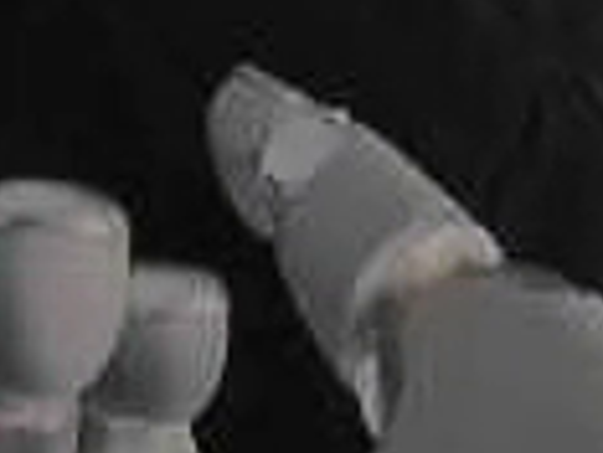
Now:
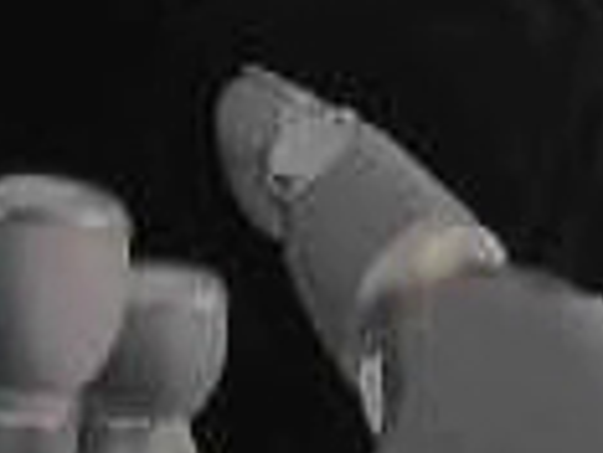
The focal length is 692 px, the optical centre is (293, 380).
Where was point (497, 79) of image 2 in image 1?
[436, 77]
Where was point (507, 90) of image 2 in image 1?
[447, 88]
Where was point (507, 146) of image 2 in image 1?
[446, 145]
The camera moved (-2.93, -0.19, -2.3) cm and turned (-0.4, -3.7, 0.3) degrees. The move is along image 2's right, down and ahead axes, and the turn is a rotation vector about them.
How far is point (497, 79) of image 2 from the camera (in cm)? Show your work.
Match in image 1: (436, 77)
Lens distortion: too large to triangulate
Depth by eye: about 79.3 cm
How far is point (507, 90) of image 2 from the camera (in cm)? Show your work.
Match in image 1: (447, 88)
Lens distortion: too large to triangulate
Depth by eye: about 80.0 cm
